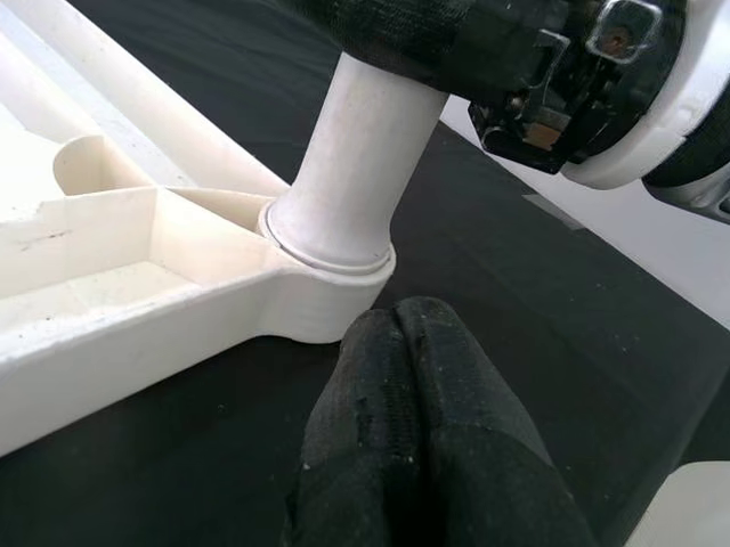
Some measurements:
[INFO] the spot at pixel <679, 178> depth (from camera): 148 millimeters
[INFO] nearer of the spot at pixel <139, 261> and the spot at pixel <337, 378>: the spot at pixel <337, 378>
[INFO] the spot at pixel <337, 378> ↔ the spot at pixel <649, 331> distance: 386 millimeters
